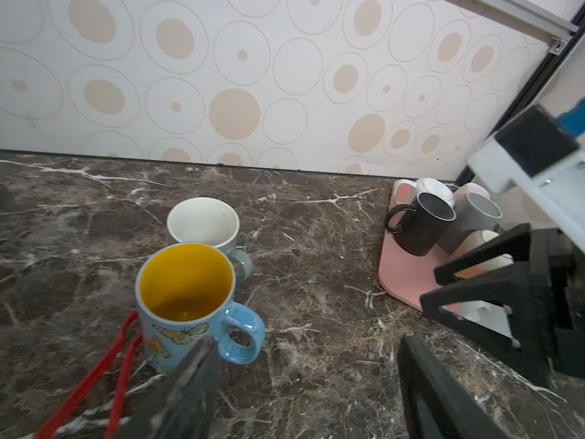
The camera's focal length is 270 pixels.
Input: Pushing the light blue mug at (185, 291) from its left side in the image, would it travel toward the edge or the middle of the photo?
Output: the middle
Input: Panning which way, right or left, would be a mistake if you want the light blue mug at (185, 291) centred in the shot?
Output: right
